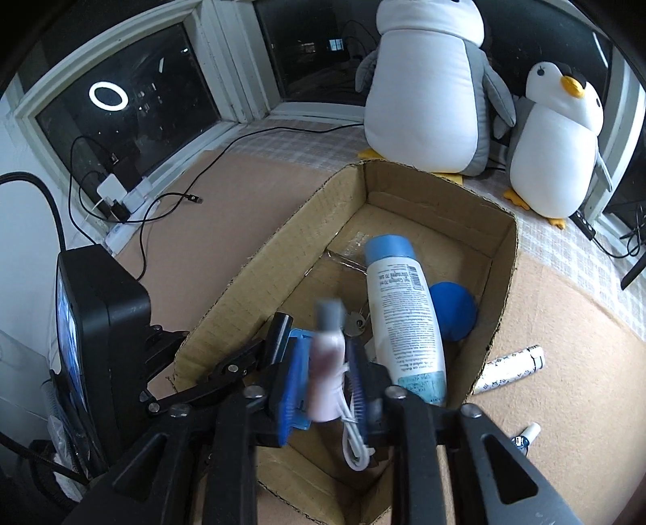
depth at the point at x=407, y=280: 0.171 meters.
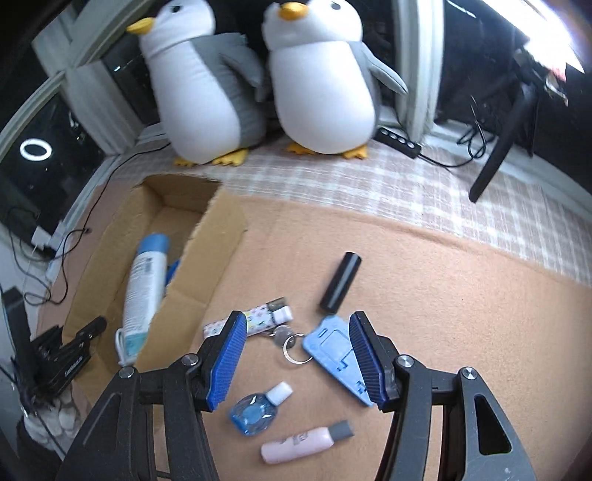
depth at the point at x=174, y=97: 0.210 meters.
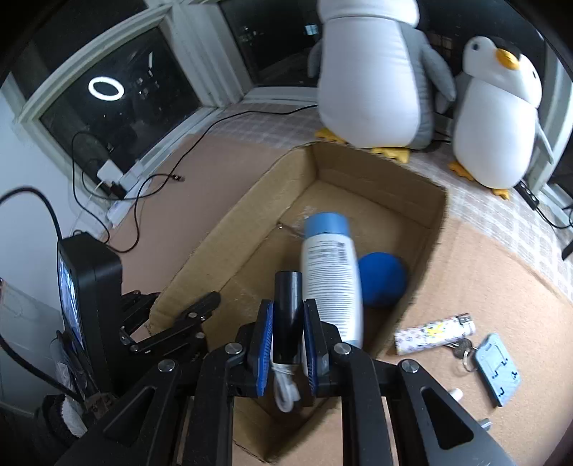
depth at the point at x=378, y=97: 0.200 meters.
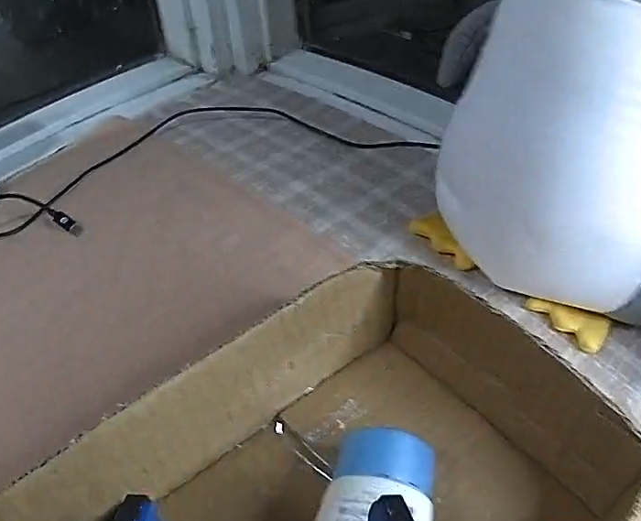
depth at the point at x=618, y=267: 0.285 meters.
